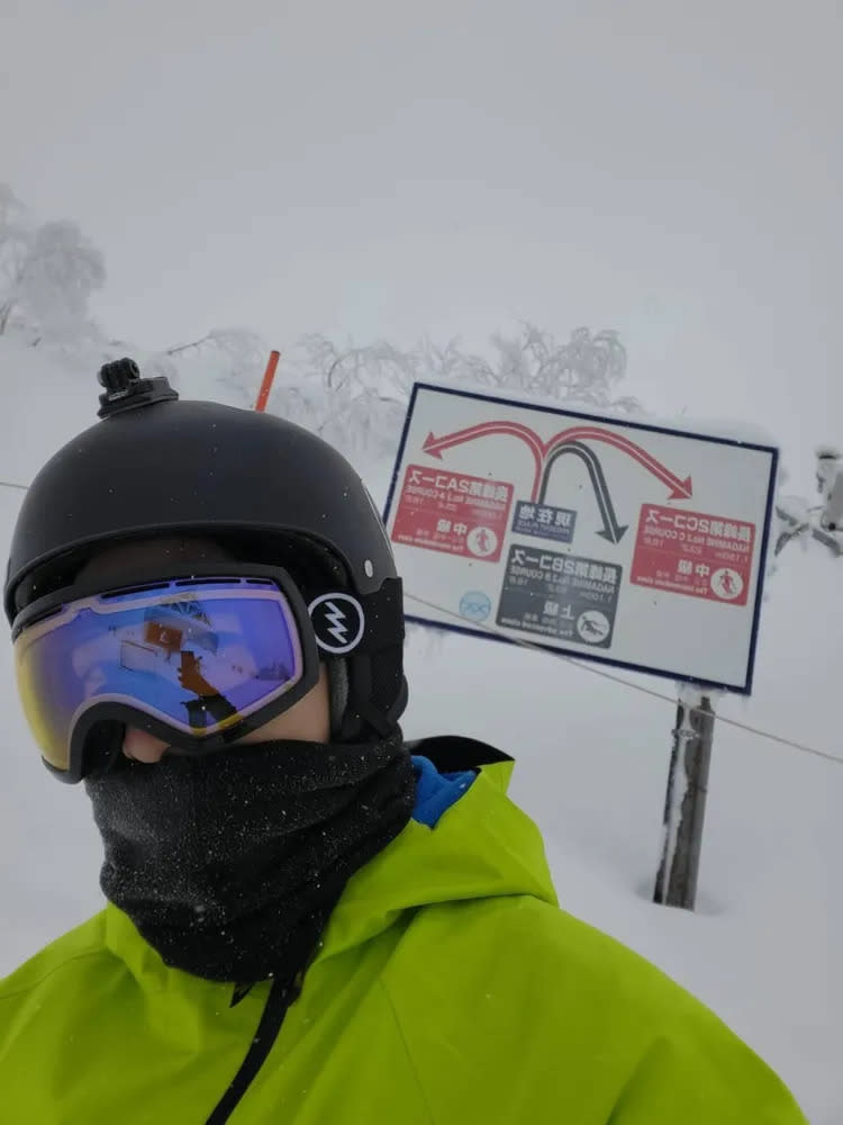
Question: In this picture, how far from the camera is the black neck gaiter?
Answer: 496mm.

Question: Estimate depth: the reflective goggle lens at (x=159, y=657).
Answer: Roughly 523mm from the viewpoint.

Question: Checking: how far is the black neck gaiter at (x=245, y=847) from the reflective goggle lens at (x=159, y=657)?
Answer: Just about 119mm.

